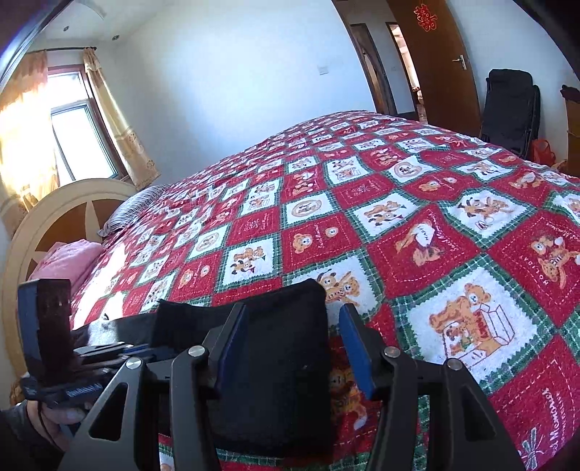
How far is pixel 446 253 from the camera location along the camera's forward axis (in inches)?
6.15

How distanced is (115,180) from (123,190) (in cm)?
12.0

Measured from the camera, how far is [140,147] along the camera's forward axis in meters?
1.538

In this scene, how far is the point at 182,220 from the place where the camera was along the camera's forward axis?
628 mm

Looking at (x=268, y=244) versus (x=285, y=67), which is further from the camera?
(x=285, y=67)

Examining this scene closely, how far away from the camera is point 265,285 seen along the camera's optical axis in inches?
9.74

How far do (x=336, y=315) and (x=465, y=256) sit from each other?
0.120m

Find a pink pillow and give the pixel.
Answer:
[69, 261]

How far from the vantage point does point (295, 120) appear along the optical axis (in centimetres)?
204.9

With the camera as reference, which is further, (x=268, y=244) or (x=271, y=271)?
(x=268, y=244)

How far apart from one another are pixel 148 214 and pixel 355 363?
120.7 centimetres

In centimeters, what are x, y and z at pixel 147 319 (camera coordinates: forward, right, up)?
(25.7, -20.6, -10.0)

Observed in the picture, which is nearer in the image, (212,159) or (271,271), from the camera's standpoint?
(271,271)

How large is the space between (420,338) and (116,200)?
1.997 meters

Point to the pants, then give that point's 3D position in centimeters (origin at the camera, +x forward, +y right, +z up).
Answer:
(276, 380), at (13.6, -1.1, -9.2)

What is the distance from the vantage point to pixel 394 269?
169 mm

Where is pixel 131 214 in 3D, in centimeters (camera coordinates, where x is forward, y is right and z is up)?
(116.0, -104.6, 22.8)

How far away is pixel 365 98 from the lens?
1895 millimetres

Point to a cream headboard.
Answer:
(54, 217)

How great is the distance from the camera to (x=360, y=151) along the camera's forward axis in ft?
1.641
